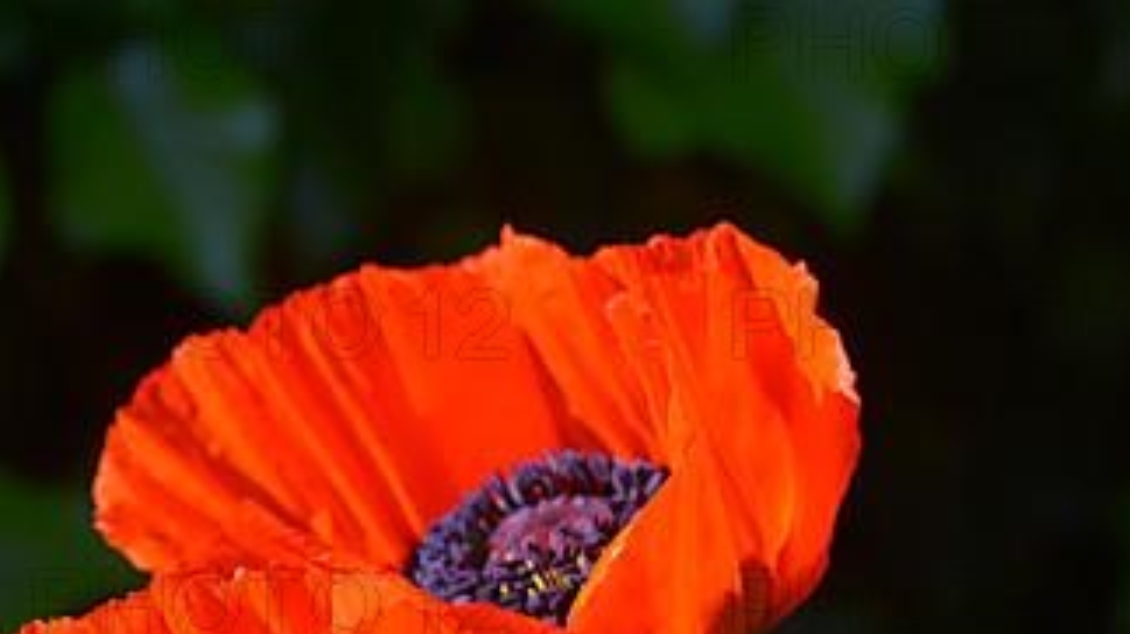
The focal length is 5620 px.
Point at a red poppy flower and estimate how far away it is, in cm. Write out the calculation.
Location: (519, 464)
Opposite edges: (106, 443), (841, 485)
Size in the image = sqrt((841 - 106)^2 + (485 - 443)^2) = 736 px
Real size: about 9.9 cm
Distance from the camera = focal length * real size / size in the image = 5620 * 9.9 / 736 = 75.6 cm
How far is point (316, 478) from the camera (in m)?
0.78
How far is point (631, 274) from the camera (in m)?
0.74
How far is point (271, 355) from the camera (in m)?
0.76
